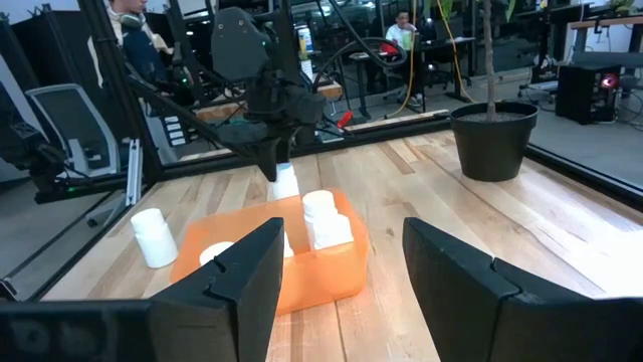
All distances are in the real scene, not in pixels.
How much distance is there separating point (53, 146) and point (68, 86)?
66.90 inches

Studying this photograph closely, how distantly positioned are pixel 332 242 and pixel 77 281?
37.1 centimetres

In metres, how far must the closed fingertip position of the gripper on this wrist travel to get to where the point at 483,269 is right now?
0.047

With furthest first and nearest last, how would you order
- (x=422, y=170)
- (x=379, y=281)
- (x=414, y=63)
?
(x=414, y=63)
(x=422, y=170)
(x=379, y=281)

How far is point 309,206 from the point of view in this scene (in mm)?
309

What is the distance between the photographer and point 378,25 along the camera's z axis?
3497 millimetres

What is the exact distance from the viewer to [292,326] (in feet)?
1.011

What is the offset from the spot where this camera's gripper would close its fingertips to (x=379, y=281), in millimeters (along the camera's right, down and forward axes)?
(54, 87, 235)

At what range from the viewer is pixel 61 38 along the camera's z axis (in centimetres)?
285.9

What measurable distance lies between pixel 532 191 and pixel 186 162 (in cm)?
70.2

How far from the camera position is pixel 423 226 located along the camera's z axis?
95mm

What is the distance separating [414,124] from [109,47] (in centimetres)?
67.9

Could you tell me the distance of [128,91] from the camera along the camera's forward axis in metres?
0.681

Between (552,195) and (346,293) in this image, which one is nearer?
(346,293)

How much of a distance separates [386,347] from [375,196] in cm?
27.6

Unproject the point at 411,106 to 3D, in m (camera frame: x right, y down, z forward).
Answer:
(1.019, -0.813, 3.562)

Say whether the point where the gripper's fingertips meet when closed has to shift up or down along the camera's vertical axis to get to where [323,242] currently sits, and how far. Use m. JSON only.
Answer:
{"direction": "down", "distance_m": 0.039}

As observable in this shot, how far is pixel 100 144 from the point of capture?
232.8cm

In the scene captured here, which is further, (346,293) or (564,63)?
(564,63)

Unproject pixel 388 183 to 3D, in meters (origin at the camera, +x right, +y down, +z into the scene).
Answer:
(0.119, 0.005, 0.555)

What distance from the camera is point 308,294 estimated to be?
313 mm

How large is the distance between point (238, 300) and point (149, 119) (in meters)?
0.789

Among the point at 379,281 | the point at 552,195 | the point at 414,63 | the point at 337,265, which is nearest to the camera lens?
the point at 337,265

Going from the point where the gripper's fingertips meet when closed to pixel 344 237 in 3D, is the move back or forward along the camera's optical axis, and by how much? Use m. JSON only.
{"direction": "forward", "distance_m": 0.194}

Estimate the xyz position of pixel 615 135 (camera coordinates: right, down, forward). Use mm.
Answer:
(2318, -354, 2522)

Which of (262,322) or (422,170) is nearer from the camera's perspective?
(262,322)

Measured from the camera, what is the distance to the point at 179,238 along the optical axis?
50.1cm
